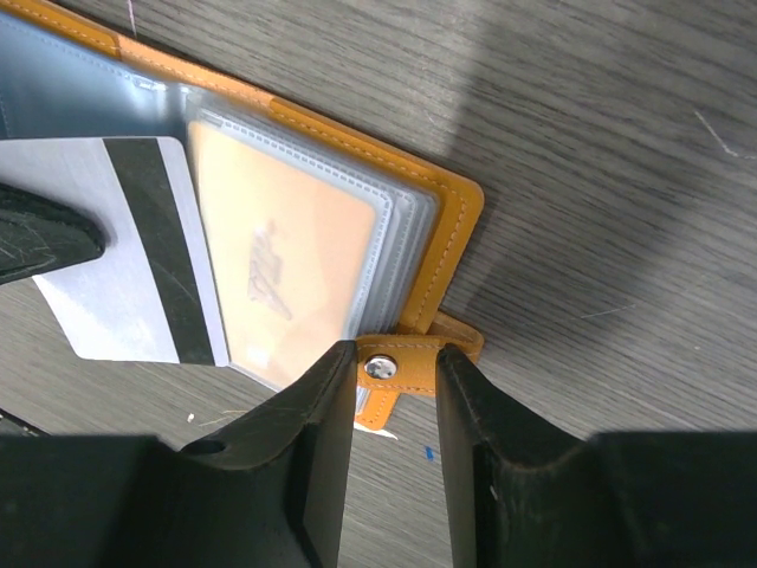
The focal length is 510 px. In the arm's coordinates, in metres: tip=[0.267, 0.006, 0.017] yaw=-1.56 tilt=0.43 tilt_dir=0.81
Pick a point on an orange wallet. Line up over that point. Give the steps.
Orange wallet: pixel (428, 328)
Where the gripper would land: (392, 352)
Gap right in the picture ≈ 0.010 m
Gap up in the picture ≈ 0.009 m
Picture right, in the arm's axes = (cos(yaw), sin(yaw)) = (cos(-1.56), sin(-1.56)) = (0.011, -1.000)
Picture up, in the arm's axes = (-sin(yaw), cos(yaw)) = (1.000, 0.011)
Move = gap right * picture right + gap up * picture up = 0.010 * (0.011, -1.000) + 0.009 * (1.000, 0.011) = (0.009, -0.010) m
Target = tip + move = (0.267, 0.006) + (0.009, -0.010) = (0.276, -0.004) m
Distance to move = sqrt(0.009^2 + (-0.010)^2) = 0.013 m
Already lined up (within 0.02 m)? 0.013 < 0.02, so yes
